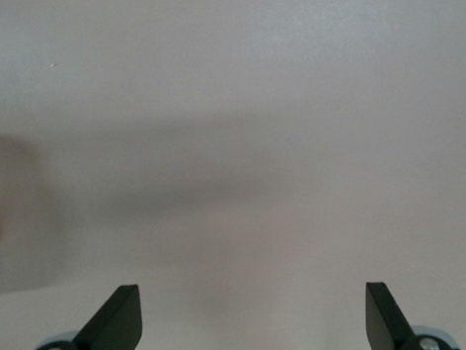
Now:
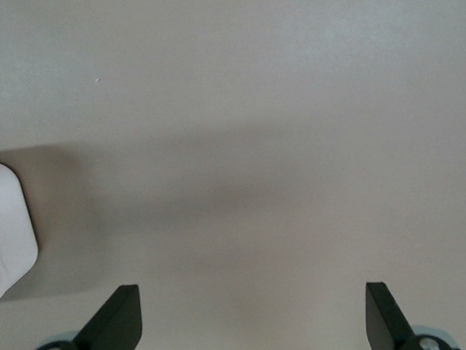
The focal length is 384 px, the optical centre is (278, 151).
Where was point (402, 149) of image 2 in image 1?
[370, 140]
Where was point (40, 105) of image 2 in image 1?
out of view
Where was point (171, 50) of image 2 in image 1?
[132, 35]
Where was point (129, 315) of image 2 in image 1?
on the gripper
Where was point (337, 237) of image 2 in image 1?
[305, 229]
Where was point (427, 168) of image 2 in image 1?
[396, 159]
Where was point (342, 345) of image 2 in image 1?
[310, 336]
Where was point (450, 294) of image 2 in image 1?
[417, 283]
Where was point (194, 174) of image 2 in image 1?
[158, 165]
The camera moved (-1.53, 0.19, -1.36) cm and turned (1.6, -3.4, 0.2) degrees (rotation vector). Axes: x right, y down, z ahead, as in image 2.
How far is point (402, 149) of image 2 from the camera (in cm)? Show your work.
Same point in image 1: (370, 140)
Lens distortion: small
Without the rotation = (370, 140) rotated by (-1.6, 3.4, -0.2) degrees = (394, 150)
Parallax in x = 394 − 402 = -8 px, too small to triangulate
Depth by eye ≈ 58.9 cm
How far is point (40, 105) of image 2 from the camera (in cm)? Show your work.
Same point in image 1: out of view, so can't triangulate
Depth by eye ≈ 59.2 cm
